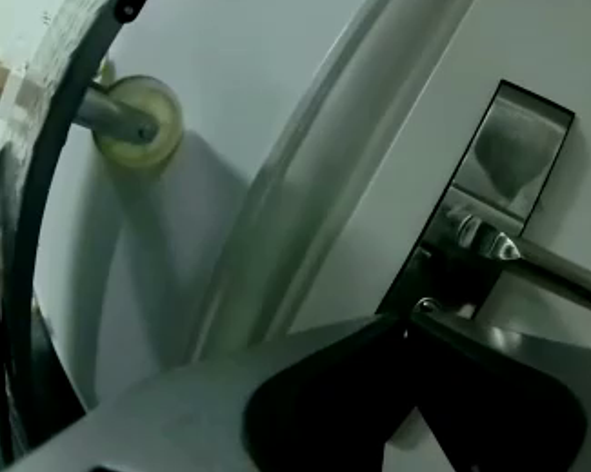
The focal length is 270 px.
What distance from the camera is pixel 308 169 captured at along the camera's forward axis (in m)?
0.26

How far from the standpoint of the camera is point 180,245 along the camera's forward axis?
38.7cm

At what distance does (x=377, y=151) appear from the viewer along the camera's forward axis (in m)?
0.22

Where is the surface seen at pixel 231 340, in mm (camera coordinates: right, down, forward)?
(-72, 114, 317)

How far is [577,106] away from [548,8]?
0.11m

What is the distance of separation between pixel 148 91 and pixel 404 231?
35.3cm

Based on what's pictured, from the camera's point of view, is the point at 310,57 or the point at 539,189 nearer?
the point at 539,189

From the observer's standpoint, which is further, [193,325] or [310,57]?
[193,325]

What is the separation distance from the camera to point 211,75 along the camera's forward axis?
0.37m

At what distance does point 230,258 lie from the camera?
309mm

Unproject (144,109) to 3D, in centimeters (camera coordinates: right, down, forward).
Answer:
(-20.1, -14.8, 33.5)

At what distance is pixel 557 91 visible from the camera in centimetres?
12.9

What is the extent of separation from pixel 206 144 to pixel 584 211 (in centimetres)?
41.9

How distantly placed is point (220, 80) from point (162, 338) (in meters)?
0.37

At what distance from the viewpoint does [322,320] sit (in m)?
0.25

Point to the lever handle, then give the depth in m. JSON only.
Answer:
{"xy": [575, 284], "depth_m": 0.094}

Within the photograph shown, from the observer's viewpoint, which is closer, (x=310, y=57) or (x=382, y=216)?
(x=382, y=216)

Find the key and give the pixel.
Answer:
(424,305)

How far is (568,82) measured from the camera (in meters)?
0.12
